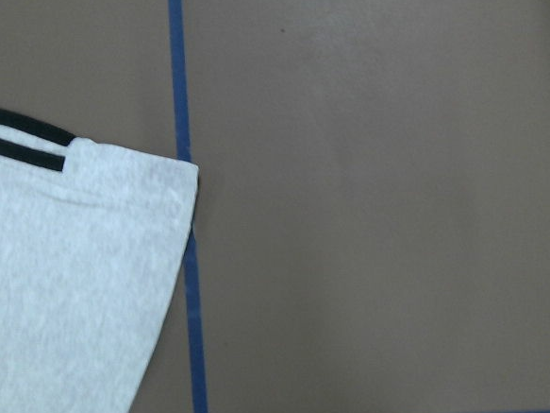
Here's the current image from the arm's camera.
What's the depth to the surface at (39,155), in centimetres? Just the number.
31.6
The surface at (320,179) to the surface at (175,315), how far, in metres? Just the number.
0.136
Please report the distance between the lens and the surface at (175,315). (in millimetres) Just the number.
302
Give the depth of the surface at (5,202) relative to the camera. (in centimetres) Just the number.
32.0
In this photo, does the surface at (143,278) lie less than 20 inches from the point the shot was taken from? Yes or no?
yes
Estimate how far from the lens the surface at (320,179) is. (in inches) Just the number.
11.7
